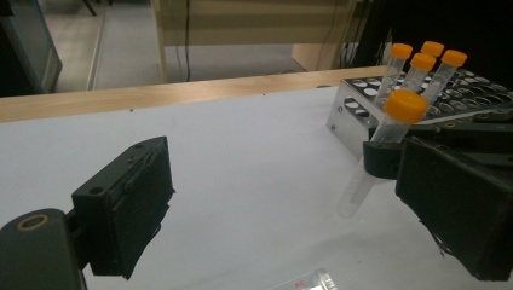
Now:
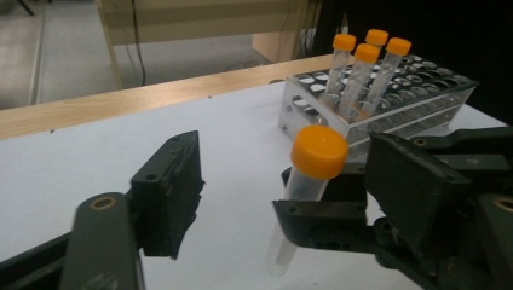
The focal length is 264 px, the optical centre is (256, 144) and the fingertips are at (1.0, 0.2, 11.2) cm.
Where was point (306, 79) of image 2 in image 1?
[360, 83]
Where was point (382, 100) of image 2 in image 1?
[433, 108]
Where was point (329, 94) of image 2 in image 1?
[381, 98]
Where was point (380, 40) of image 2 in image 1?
[436, 51]
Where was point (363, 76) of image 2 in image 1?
[415, 85]
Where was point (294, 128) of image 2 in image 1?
[343, 128]
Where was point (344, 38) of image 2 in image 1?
[401, 46]
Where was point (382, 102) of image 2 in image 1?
[433, 109]
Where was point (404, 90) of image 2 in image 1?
[455, 100]
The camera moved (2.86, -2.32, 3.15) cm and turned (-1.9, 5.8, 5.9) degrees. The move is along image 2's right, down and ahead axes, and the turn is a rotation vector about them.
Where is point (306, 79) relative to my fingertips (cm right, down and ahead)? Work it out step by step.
In image 1: (360, 83)
Lens distortion: small
With the camera's turn undone = (360, 83) rotated by (1.9, -5.8, -5.9) degrees = (324, 67)
Parallax in x = 324 - 306 = 18 px
Pixels from centre = 324 - 256 = 68 px
Depth = (focal length * move right - pixels from centre * move ahead) / parallax = (264 * 2.86 - 68 * 3.15) / 18 = (755.04 - 214.2) / 18 = 540.84 / 18 = 30.0 cm
Right of the camera = (x - centre x) * depth / focal length = (306 - 256) * 30.0 / 264 = 5.7 cm
Down from the camera = (y - centre y) * depth / focal length = (79 - 144) * 30.0 / 264 = -7.4 cm
Offset = (right, down, depth) - fingertips = (5.7, -7.4, 30.0) - (1.0, 0.2, 11.2) = (4.7, -7.6, 18.8) cm
If I closed now, would that point be between the fingertips? no
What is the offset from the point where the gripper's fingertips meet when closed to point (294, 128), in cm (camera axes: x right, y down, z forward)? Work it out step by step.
In image 1: (343, 128)
Lens distortion: small
With the camera's turn undone = (343, 128) rotated by (1.9, -5.8, -5.9) degrees = (312, 112)
Parallax in x = 312 - 294 = 18 px
Pixels from centre = 312 - 256 = 56 px
Depth = (focal length * move right - pixels from centre * move ahead) / parallax = (264 * 2.86 - 56 * 3.15) / 18 = (755.04 - 176.4) / 18 = 578.64 / 18 = 32.1 cm
Right of the camera = (x - centre x) * depth / focal length = (294 - 256) * 32.1 / 264 = 4.6 cm
Down from the camera = (y - centre y) * depth / focal length = (128 - 144) * 32.1 / 264 = -1.9 cm
Offset = (right, down, depth) - fingertips = (4.6, -1.9, 32.1) - (1.0, 0.2, 11.2) = (3.6, -2.1, 20.9) cm
If I closed now, would that point be between the fingertips? no
